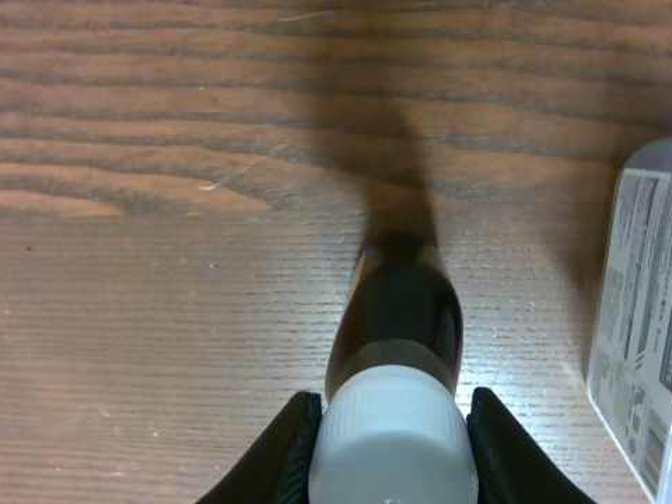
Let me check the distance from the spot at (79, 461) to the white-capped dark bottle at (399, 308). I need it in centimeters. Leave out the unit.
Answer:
19.7
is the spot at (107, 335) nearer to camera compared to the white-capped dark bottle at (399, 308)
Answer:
no
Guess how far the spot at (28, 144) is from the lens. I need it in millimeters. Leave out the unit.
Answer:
193
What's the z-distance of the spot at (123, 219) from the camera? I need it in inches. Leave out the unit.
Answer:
7.7
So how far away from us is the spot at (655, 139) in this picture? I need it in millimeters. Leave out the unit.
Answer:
156
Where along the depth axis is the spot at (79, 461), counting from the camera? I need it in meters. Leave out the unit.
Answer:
0.227
